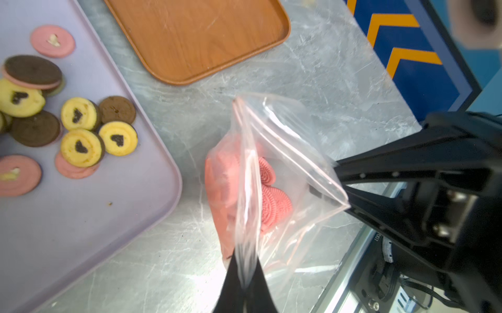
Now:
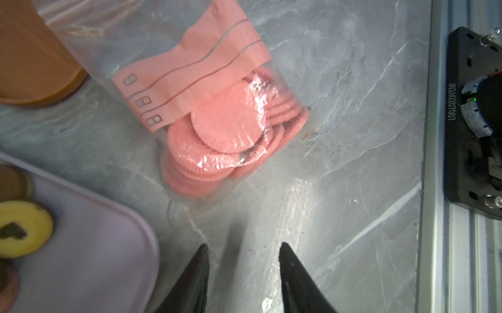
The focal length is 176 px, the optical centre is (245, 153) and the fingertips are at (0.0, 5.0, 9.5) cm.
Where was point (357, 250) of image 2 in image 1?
[281, 278]
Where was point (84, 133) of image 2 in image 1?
[173, 110]
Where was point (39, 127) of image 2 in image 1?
[153, 91]
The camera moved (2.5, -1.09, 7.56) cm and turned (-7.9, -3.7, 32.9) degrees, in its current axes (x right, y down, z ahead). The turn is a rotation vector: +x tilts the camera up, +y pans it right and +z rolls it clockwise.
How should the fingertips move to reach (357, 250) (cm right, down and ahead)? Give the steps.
Match in image 1: (281, 278)
Lens distortion: small
Without the rotation = (281, 278) rotated by (7.9, 3.7, -32.9) degrees = (343, 209)
Parallax in y = 209 - 250 = -41 px
Pixels from centre = 209 - 153 = 56 px
Depth = (focal length * move down - pixels from centre * move ahead) / parallax = (176 * (-1.09) - 56 * 7.56) / (-41) = (-191.84 - 423.36) / (-41) = -615.2 / (-41) = 15.0 cm
Right of the camera ≈ 9.5 cm
Down from the camera ≈ 7.7 cm
Offset = (right, down, depth) - fingertips = (9.5, 7.7, 15.0) - (0.0, 5.0, 9.5) = (9.5, 2.7, 5.5) cm
Is that point where the fingertips would close? no
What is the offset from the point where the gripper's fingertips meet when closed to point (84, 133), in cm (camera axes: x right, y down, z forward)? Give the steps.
Match in image 1: (173, 110)
Lens distortion: small
Without the rotation = (173, 110) rotated by (7.9, 3.7, -32.9) degrees = (165, 130)
Parallax in x = 165 - 84 = 81 px
Pixels from centre = 165 - 245 = -80 px
Depth = (focal length * move right - pixels from centre * move ahead) / parallax = (176 * 2.5 - (-80) * 7.56) / 81 = (440 - (-604.8)) / 81 = 1044.8 / 81 = 12.9 cm
Right of the camera ≈ -11.8 cm
Down from the camera ≈ -1.3 cm
Offset = (right, down, depth) - fingertips = (-11.8, -1.3, 12.9) - (0.0, 5.0, 9.5) = (-11.8, -6.3, 3.4) cm
Is that point where the fingertips would close? no
